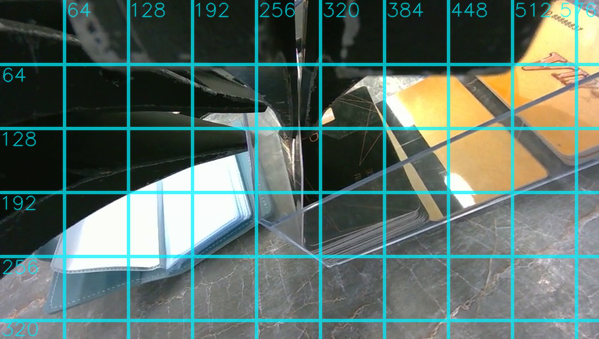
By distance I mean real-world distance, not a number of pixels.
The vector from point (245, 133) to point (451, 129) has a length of 0.112 m.
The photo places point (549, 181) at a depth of 0.136 m.
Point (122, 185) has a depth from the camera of 0.112 m.
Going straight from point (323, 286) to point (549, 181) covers 0.116 m.
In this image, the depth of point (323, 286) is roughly 0.157 m.
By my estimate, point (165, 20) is 0.030 m from the camera.
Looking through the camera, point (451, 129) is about 0.165 m away.
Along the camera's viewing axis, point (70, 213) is 0.098 m out.
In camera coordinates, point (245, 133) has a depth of 0.168 m.
